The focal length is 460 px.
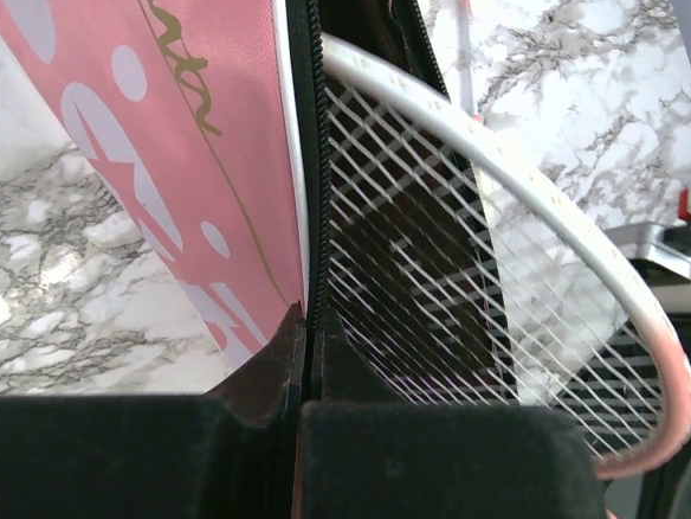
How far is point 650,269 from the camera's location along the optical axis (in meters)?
0.261

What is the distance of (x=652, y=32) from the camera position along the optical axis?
0.587 metres

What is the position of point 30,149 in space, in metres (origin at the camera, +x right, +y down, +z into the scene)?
(-0.202, -0.070, 0.289)

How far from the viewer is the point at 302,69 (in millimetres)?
100

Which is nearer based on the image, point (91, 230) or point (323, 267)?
point (323, 267)

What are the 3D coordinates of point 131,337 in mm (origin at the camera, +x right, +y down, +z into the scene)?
(-148, 54, 316)

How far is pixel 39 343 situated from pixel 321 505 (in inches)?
12.94

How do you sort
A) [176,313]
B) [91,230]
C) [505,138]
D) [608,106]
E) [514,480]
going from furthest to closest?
[608,106] > [505,138] > [176,313] > [91,230] > [514,480]

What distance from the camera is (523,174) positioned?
0.352 feet

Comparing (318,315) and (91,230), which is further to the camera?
(91,230)

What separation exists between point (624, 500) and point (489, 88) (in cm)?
48.0

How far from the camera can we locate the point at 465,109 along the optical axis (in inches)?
17.71

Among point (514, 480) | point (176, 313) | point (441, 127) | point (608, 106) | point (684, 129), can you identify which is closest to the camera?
point (514, 480)

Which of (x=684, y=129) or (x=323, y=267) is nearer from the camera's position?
(x=323, y=267)

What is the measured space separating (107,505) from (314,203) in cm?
8.9

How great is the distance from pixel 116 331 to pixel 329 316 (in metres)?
0.238

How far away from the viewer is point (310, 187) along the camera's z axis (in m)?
0.112

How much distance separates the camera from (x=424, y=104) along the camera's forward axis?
108mm

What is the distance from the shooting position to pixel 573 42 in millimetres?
521

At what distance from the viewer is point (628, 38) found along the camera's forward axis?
56.6 cm

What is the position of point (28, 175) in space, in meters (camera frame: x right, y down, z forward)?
(-0.202, -0.053, 0.289)

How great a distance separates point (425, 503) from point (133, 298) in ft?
1.066

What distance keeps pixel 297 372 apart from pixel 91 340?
0.269 meters
